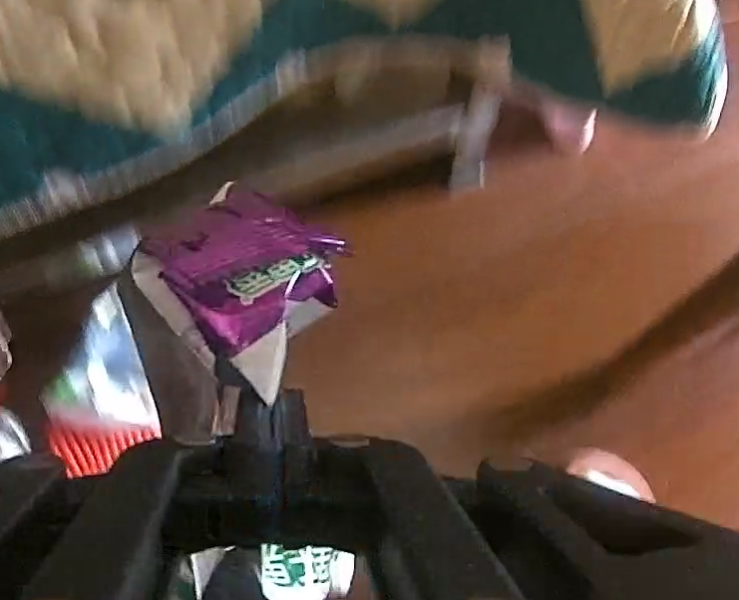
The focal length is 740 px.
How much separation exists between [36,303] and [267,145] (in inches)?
9.23

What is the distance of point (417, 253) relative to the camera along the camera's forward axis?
583 mm

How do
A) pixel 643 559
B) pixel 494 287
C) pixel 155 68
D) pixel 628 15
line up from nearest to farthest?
1. pixel 643 559
2. pixel 155 68
3. pixel 628 15
4. pixel 494 287

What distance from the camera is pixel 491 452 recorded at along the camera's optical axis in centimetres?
53.3

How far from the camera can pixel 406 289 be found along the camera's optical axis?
22.58 inches

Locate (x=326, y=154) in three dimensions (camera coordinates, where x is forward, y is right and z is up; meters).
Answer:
(0.500, -0.029, 0.099)

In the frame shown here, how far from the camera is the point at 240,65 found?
13.57 inches

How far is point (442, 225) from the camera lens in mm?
592

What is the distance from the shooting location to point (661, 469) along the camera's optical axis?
532 mm

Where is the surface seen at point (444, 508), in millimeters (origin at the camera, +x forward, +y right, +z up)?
(81, 9, -24)

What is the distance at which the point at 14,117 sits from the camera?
297mm

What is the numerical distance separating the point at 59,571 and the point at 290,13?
308 mm

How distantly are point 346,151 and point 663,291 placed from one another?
0.286m

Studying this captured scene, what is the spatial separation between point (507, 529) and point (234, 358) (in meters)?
0.062

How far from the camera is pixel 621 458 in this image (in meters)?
0.532

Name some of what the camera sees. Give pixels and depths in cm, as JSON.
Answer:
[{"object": "crinkled purple bag", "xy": [235, 298], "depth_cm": 13.3}]

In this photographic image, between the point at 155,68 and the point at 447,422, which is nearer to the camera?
the point at 155,68
